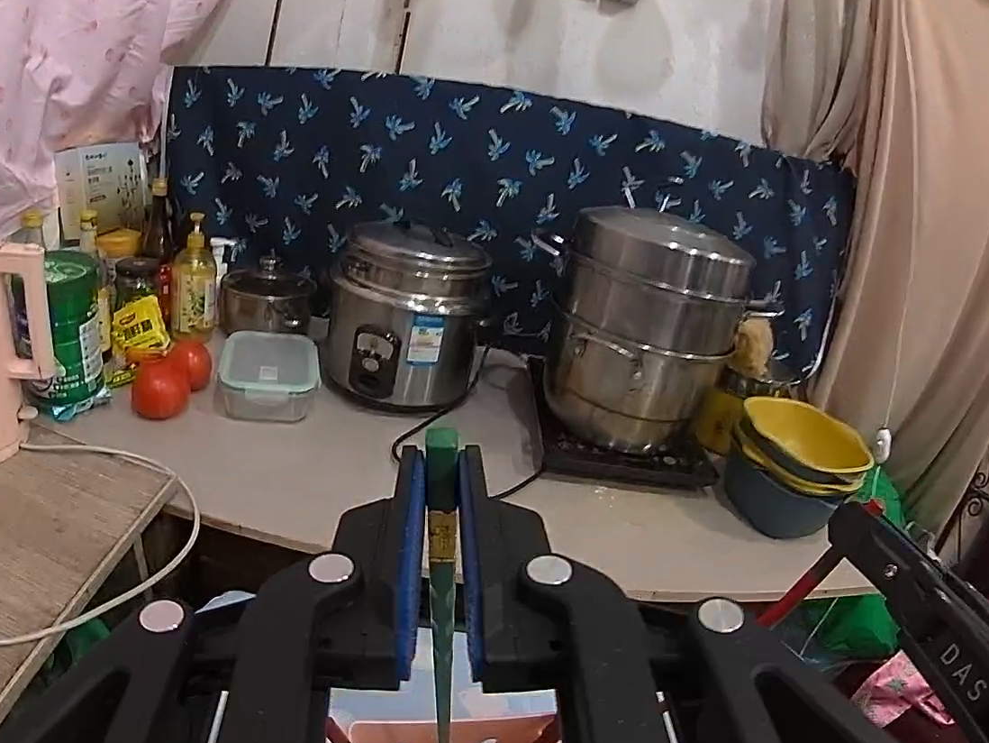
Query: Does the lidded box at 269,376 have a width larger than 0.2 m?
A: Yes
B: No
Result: B
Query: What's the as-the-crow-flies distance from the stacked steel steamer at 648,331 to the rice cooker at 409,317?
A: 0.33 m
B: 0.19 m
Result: A
